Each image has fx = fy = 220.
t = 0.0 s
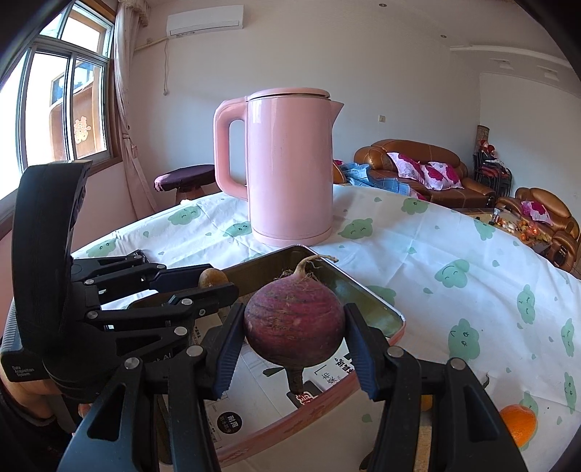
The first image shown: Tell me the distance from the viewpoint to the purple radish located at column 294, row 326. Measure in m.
approx. 0.089 m
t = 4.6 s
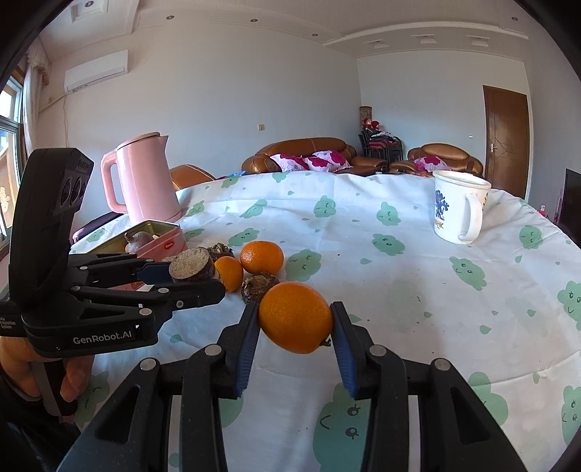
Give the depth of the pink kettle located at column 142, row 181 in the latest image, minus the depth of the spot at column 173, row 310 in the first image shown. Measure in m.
0.294 m
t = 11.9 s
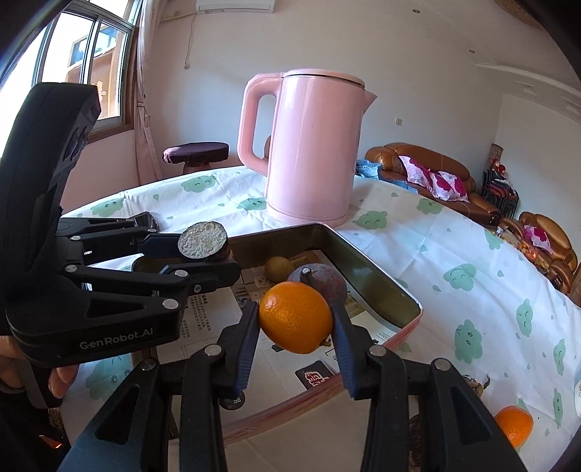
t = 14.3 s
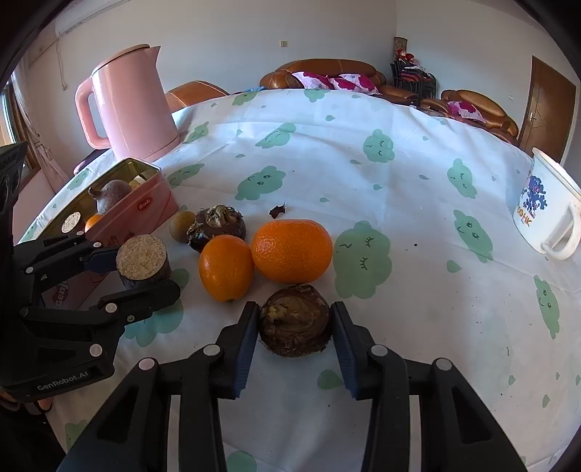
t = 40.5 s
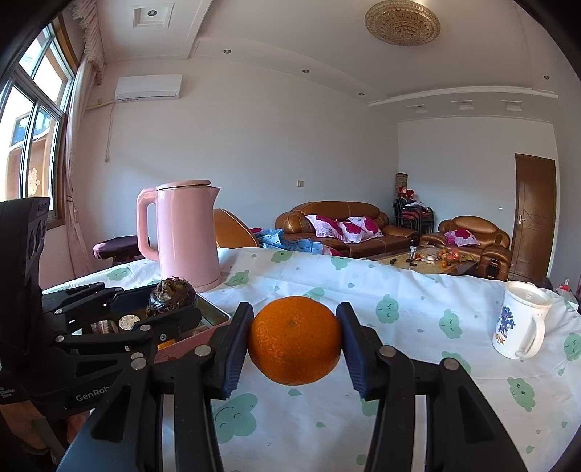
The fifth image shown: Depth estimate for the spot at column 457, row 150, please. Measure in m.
approx. 3.012 m
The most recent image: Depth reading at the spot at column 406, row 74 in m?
approx. 2.208 m
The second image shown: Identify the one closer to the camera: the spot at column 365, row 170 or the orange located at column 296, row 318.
the orange located at column 296, row 318
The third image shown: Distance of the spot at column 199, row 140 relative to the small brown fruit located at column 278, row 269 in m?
approx. 2.366 m
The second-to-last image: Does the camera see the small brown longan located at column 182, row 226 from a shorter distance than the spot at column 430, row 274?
no
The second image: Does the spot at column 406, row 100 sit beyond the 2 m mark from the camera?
yes
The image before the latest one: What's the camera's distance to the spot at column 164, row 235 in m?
approx. 0.184 m
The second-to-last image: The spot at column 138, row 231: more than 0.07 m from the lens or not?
yes
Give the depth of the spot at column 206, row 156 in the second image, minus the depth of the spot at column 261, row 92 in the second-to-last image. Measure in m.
2.095 m
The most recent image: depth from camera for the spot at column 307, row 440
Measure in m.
approx. 0.140 m
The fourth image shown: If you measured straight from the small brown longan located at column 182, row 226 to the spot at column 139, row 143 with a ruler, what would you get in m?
approx. 0.274 m
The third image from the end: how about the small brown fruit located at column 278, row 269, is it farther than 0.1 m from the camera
yes
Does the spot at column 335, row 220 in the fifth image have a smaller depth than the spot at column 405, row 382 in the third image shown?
no
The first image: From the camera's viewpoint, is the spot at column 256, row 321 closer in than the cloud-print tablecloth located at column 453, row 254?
yes
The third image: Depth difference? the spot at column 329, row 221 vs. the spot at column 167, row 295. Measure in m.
approx. 0.235 m
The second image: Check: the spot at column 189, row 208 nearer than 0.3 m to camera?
no
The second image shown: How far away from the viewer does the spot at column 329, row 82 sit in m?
approx. 3.178 m
